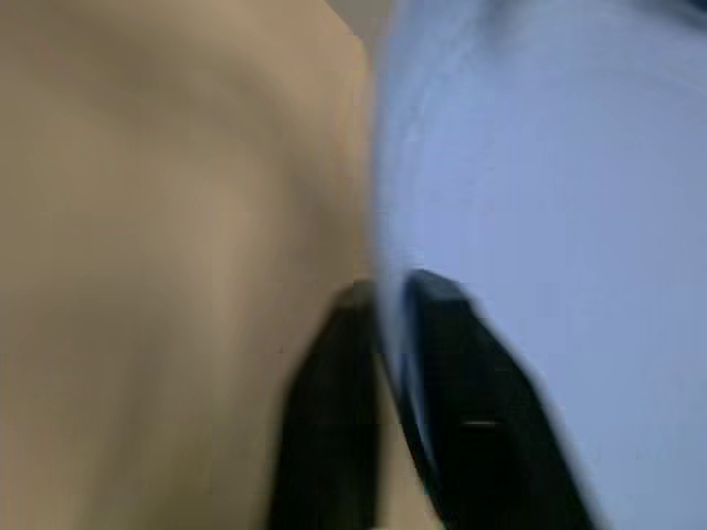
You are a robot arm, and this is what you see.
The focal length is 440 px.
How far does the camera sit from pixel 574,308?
11.1 cm.

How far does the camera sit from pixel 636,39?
13.3 cm.

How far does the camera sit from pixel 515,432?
5.9 cm.

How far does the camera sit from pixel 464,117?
11.2 cm.

